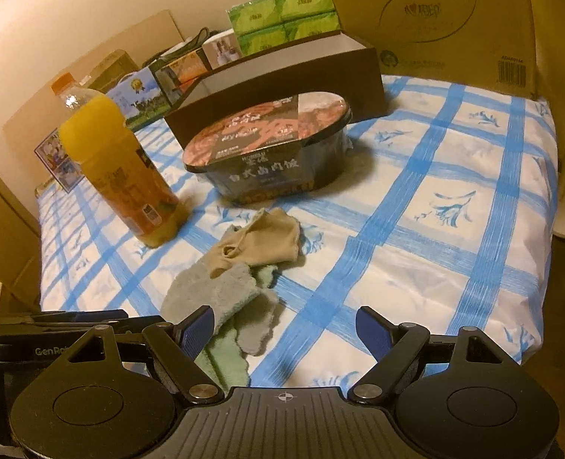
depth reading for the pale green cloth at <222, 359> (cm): 22
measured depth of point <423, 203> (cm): 26
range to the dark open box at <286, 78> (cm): 36
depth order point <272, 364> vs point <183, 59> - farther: point <183, 59>
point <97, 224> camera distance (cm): 50
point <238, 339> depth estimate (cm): 23
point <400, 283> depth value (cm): 22
